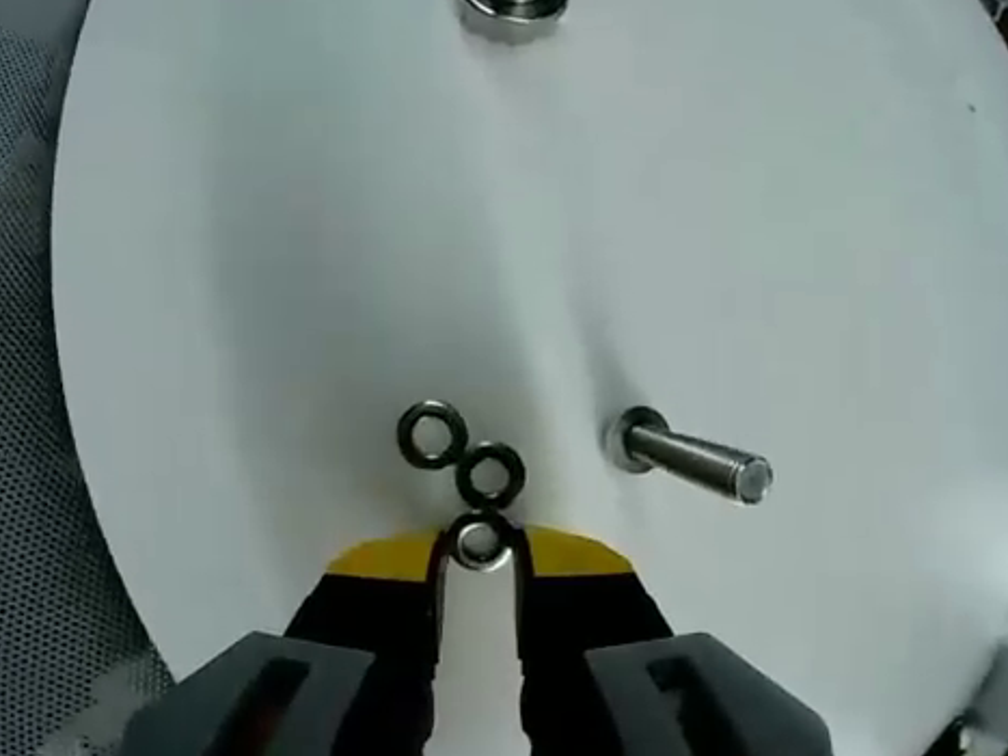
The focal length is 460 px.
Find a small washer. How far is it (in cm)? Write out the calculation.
Position in the image: (491, 450)
Edge pixels: (456, 476), (525, 476)
Apparent size = 525 - 456 = 69 px
True size ≈ 1.9 cm
Depth = focal length · true size / apparent size = 460 · 1.9 / 69 = 12.7 cm
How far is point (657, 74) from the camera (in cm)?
13.6
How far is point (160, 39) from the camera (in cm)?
13.6
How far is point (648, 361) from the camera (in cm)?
12.7
